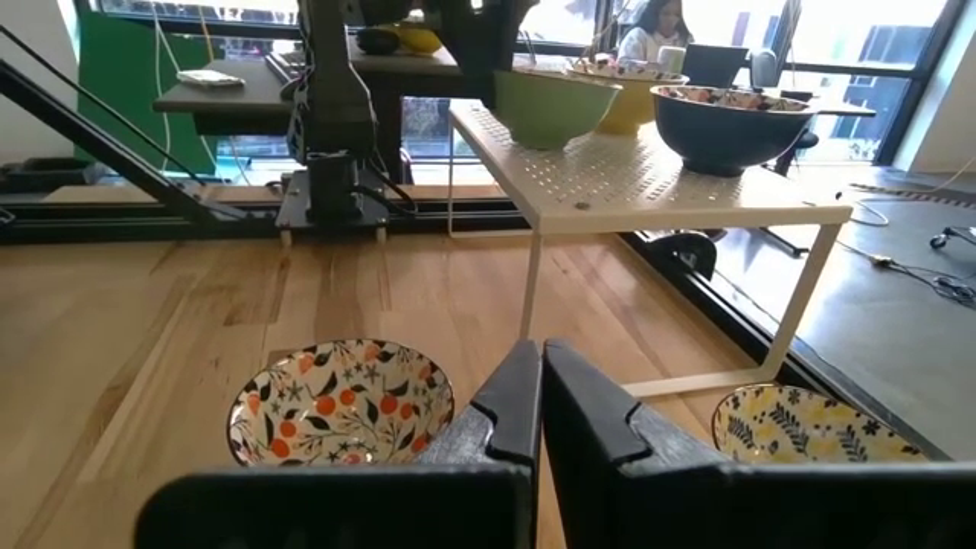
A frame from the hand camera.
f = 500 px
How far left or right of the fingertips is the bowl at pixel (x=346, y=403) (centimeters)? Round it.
left 11

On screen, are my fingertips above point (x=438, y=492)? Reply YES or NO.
YES

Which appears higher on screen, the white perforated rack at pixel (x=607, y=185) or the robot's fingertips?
the white perforated rack at pixel (x=607, y=185)

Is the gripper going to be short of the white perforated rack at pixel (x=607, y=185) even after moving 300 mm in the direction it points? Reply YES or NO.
NO

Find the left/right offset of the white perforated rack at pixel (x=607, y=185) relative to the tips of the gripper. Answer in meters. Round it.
right 0.06

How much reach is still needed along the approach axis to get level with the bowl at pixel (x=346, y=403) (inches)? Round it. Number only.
7

